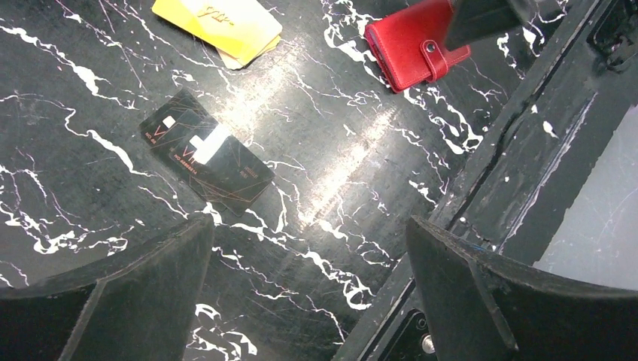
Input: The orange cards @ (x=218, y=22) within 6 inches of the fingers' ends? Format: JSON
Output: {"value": false}
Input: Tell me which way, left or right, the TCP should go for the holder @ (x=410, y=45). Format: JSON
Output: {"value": "right"}
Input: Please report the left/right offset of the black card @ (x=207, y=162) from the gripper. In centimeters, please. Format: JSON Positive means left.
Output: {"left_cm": 9.6}
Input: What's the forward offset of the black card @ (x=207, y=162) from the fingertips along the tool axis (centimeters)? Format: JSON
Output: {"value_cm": 12.6}
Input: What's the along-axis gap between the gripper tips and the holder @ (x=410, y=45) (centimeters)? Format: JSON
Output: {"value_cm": 24.7}
